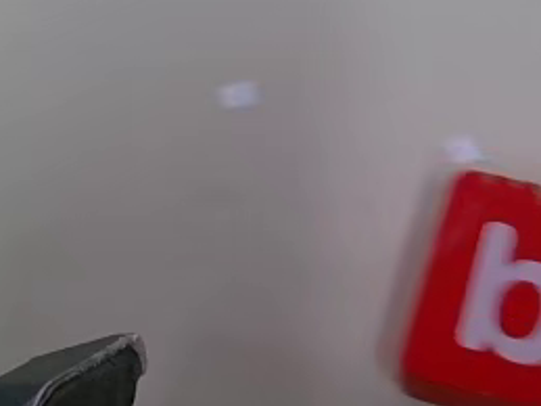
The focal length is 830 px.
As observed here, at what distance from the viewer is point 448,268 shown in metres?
0.108

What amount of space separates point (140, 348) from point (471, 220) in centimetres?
4.6

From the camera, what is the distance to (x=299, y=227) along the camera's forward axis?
12.4cm

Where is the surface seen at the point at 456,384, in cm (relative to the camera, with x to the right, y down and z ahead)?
(2.3, 2.2, 10.0)

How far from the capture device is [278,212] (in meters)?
0.125

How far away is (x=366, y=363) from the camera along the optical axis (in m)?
0.114

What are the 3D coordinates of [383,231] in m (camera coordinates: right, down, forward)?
(0.017, 0.004, 0.123)

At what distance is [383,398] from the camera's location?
0.111 meters

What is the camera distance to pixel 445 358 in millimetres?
102

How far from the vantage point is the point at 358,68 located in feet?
0.450

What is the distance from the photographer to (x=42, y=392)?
0.074 m

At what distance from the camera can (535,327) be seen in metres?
0.102

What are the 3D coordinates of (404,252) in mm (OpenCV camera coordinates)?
(20, 7, 121)
